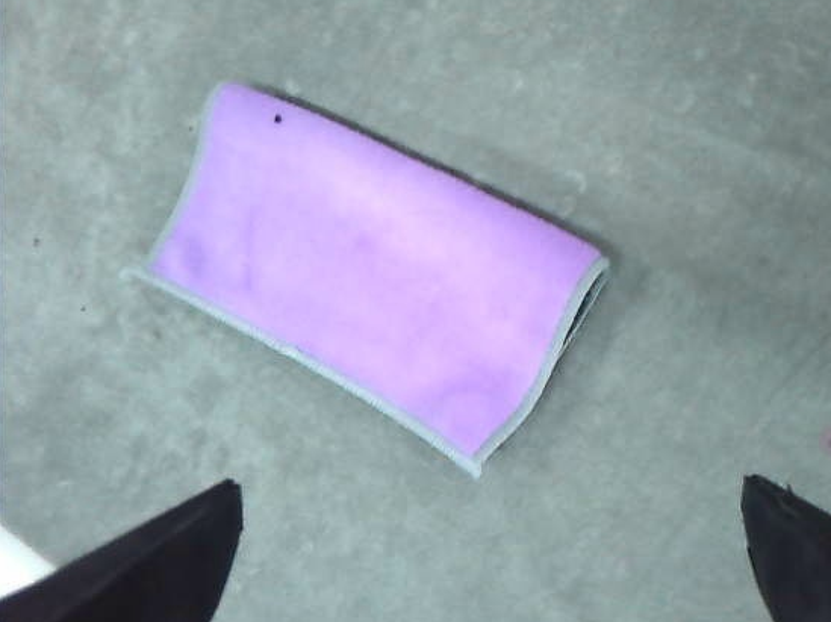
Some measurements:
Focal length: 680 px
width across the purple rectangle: 4.8 in
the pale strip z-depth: 15.4 in
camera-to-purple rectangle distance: 13.7 in
